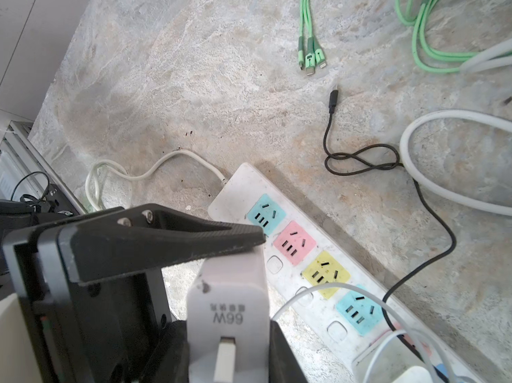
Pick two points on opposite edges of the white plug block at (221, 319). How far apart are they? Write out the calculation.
Real size ≈ 2.8 cm
Opposite edges: (187, 319), (269, 319)
Apparent size = 269 − 187 = 82 px
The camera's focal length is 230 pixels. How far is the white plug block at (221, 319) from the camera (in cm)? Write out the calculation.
Depth = focal length × real size / apparent size = 230 × 2.8 / 82 = 7.9 cm
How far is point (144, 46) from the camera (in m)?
0.383
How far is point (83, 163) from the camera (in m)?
0.424
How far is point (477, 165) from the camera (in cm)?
21.7
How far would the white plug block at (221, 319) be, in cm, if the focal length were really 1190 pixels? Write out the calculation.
Depth = focal length × real size / apparent size = 1190 × 2.8 / 82 = 40.6 cm
